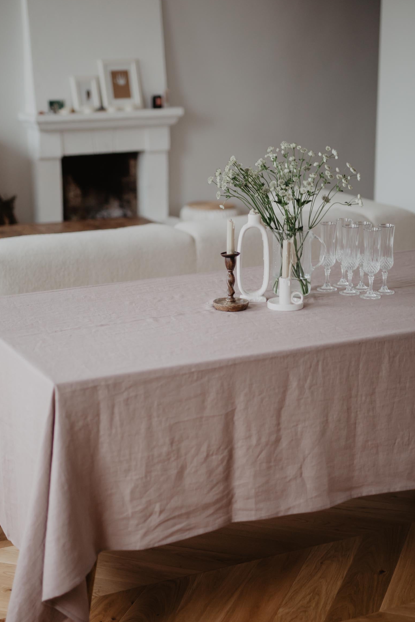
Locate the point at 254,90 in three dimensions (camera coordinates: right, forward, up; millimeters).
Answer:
(378, 6611, 1777)

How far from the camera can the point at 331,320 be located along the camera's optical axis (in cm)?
219

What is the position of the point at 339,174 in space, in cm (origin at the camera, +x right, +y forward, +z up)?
(36, 226, 38)

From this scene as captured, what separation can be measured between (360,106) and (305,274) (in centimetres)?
498

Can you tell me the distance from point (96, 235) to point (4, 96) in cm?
312

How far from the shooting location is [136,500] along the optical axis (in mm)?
1890

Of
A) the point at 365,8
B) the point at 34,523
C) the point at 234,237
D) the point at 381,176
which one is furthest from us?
the point at 365,8

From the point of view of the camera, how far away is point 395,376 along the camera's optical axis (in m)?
2.10

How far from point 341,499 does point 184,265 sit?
1.43 m

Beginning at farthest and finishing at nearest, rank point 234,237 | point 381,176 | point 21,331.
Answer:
point 381,176
point 234,237
point 21,331

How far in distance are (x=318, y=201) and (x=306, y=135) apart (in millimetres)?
2895

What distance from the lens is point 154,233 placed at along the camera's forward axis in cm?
327

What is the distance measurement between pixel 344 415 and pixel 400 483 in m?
0.28

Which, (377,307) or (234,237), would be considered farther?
(234,237)

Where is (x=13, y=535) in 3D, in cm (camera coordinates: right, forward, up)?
(-48, 203, -56)

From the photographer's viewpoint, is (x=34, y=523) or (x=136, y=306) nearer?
(x=34, y=523)

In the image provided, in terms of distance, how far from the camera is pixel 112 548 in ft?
6.24

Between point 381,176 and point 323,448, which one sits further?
point 381,176

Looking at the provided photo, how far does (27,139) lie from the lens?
6015 millimetres

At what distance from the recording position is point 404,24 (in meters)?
5.16

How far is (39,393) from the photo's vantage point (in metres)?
1.79

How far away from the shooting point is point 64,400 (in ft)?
5.69

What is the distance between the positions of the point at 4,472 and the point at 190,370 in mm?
569
